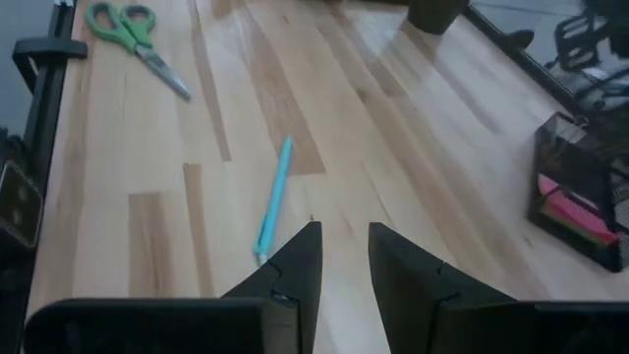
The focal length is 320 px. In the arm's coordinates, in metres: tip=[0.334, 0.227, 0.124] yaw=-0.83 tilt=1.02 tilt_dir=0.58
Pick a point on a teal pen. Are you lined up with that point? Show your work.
Teal pen: at (273, 197)
Where the gripper would land if lowered vertically: (279, 327)
Offset right in the picture: about -0.013 m
Offset up in the picture: about 0.108 m
Picture right, in the arm's axes = (cos(yaw), sin(yaw)) = (cos(-0.83), sin(-0.83)) = (0.675, -0.738)
Picture up, in the arm's axes = (-sin(yaw), cos(yaw)) = (0.738, 0.675)
Move = offset right * picture right + offset up * picture up = -0.013 * (0.675, -0.738) + 0.108 * (0.738, 0.675) = (0.071, 0.082) m
New position = tip + move = (0.334, 0.227) + (0.071, 0.082) = (0.405, 0.309) m
Distance to move = sqrt(0.071^2 + 0.082^2) = 0.108 m
Lined up (within 0.02 m)? 0.108 >= 0.02, so no
